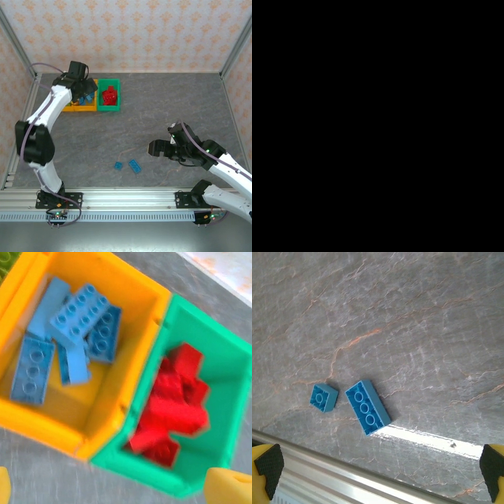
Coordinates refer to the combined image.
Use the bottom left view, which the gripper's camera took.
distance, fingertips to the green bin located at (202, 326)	8 in
